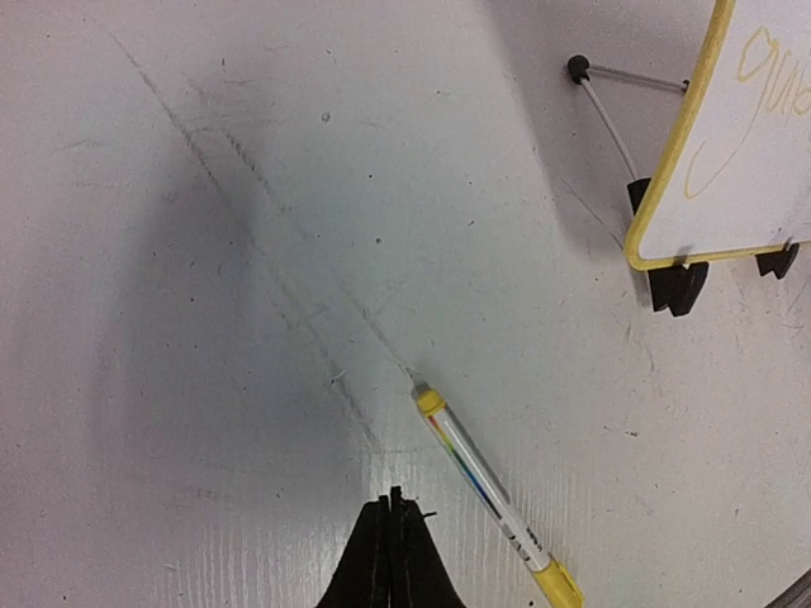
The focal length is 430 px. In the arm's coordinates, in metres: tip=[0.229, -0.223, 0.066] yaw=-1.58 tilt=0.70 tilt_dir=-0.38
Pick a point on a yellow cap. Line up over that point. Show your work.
Yellow cap: pixel (428, 399)
Going straight down, the gripper lands at: (344, 463)
Gap right in the image ≈ 0.035 m
Gap up in the image ≈ 0.025 m
Image right, in the arm's axes = (cos(yaw), sin(yaw)) = (cos(-1.58), sin(-1.58)) = (-0.009, -1.000)
Image up, in the arm's axes = (-sin(yaw), cos(yaw)) = (1.000, -0.009)
Move = gap right × image right + gap up × image up = 0.035 × (-0.009, -1.000) + 0.025 × (1.000, -0.009) = (0.025, -0.035) m
Target = tip + move = (0.229, -0.223) + (0.025, -0.035) = (0.254, -0.258) m
Distance to move = √(0.025² + (-0.035)²) = 0.043 m
Lined up before moving (within 0.02 m)? 0.043 ≥ 0.02, so no
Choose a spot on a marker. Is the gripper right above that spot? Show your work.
Marker: pixel (458, 440)
Going straight down, the gripper lands at: (344, 463)
Gap right in the image ≈ 0.048 m
Gap up in the image ≈ 0.007 m
Image right, in the arm's axes = (cos(yaw), sin(yaw)) = (cos(-1.58), sin(-1.58)) = (-0.009, -1.000)
Image up, in the arm's axes = (-sin(yaw), cos(yaw)) = (1.000, -0.009)
Move = gap right × image right + gap up × image up = 0.048 × (-0.009, -1.000) + 0.007 × (1.000, -0.009) = (0.007, -0.048) m
Target = tip + move = (0.229, -0.223) + (0.007, -0.048) = (0.236, -0.271) m
Distance to move = √(0.007² + (-0.048)²) = 0.049 m
Lined up (within 0.02 m)? 0.049 ≥ 0.02, so no
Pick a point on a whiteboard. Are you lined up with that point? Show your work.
Whiteboard: pixel (727, 193)
Going straight down, the gripper lands at: (344, 463)
Gap right in the image ≈ 0.167 m
Gap up in the image ≈ 0.114 m
Image right, in the arm's axes = (cos(yaw), sin(yaw)) = (cos(-1.58), sin(-1.58)) = (-0.009, -1.000)
Image up, in the arm's axes = (-sin(yaw), cos(yaw)) = (1.000, -0.009)
Move = gap right × image right + gap up × image up = 0.167 × (-0.009, -1.000) + 0.114 × (1.000, -0.009) = (0.112, -0.168) m
Target = tip + move = (0.229, -0.223) + (0.112, -0.168) = (0.341, -0.391) m
Distance to move = √(0.112² + (-0.168)²) = 0.202 m
Lined up (within 0.02 m)? 0.202 ≥ 0.02, so no
